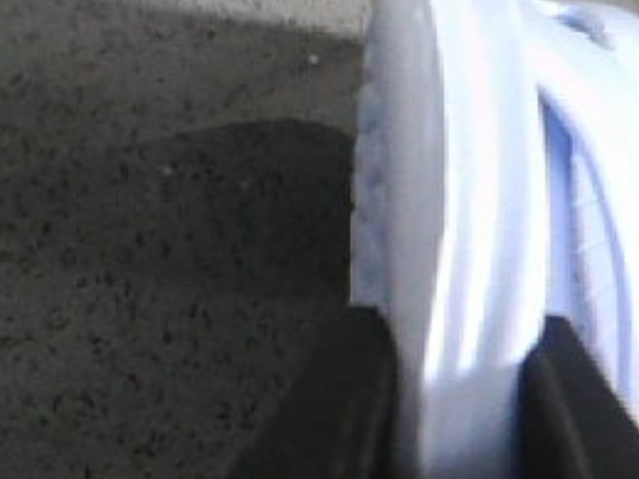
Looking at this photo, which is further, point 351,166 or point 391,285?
point 351,166

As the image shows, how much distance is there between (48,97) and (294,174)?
0.238 feet

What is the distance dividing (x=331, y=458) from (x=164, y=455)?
0.526 ft

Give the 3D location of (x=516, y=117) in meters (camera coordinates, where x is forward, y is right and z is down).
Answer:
(0.122, 0.020, -0.012)

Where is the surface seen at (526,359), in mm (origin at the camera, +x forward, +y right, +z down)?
(103, 17, 10)

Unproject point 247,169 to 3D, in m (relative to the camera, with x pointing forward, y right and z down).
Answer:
(0.283, -0.016, -0.016)

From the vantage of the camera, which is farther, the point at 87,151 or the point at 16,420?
the point at 87,151

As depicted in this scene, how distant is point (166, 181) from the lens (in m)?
0.261

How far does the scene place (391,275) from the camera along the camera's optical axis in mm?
113

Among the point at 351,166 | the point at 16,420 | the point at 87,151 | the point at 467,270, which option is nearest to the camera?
the point at 467,270

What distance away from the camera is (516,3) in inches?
5.64

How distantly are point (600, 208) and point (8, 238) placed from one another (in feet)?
0.369

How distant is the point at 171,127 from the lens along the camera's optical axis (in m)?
0.267

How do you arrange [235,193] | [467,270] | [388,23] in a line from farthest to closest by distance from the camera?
1. [235,193]
2. [388,23]
3. [467,270]

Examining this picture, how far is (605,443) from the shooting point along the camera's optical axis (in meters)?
0.090

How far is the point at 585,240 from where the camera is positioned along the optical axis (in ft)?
0.539

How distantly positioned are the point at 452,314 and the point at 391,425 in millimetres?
14

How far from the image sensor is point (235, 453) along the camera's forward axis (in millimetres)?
258

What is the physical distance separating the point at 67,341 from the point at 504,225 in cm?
13.5

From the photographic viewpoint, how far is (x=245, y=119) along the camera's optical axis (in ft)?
0.939

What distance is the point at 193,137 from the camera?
271 millimetres

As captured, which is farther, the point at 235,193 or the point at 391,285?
the point at 235,193
